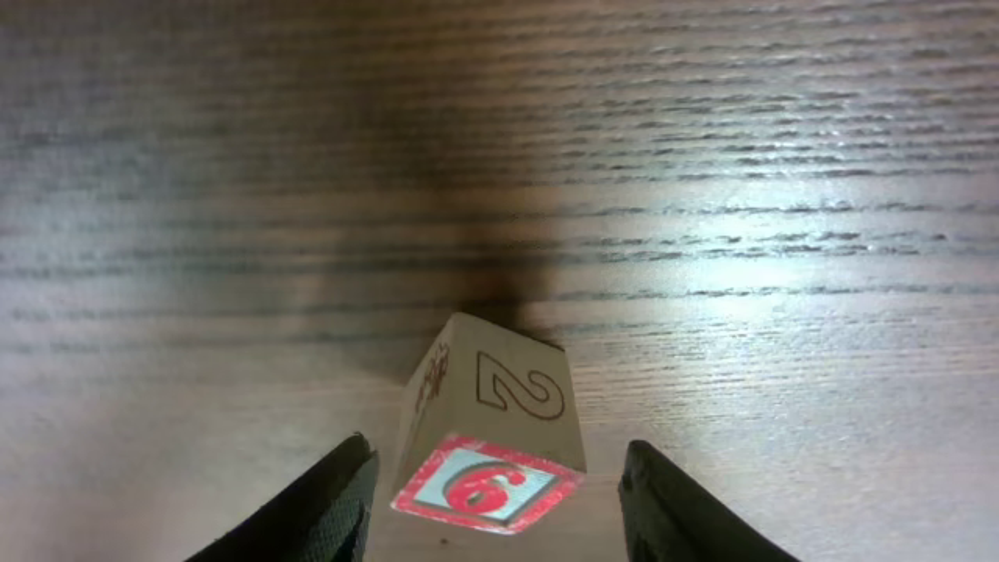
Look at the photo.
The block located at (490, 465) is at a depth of nine centimetres.
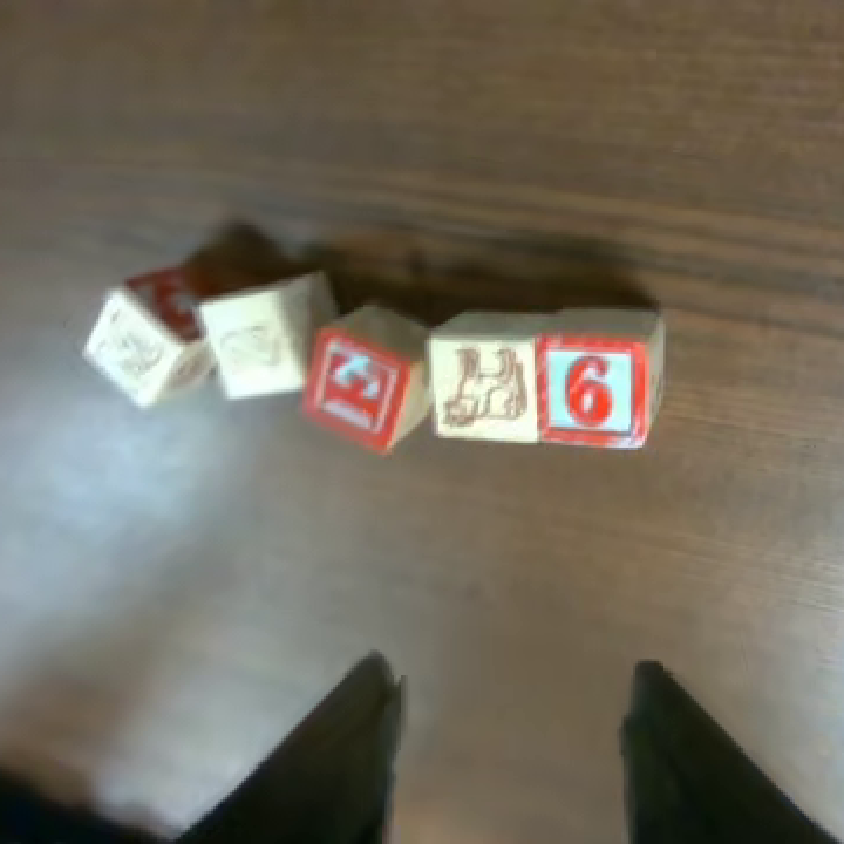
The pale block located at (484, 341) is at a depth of twenty centimetres.
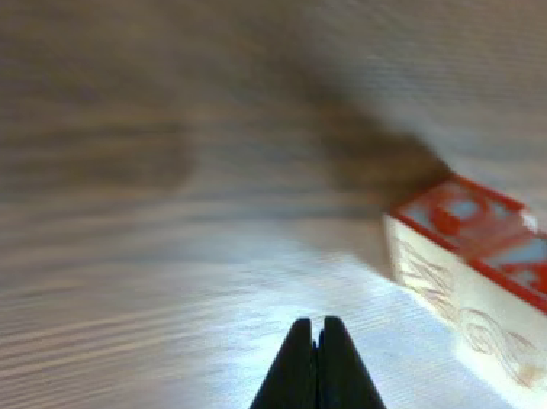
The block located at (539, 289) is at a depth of ten centimetres.
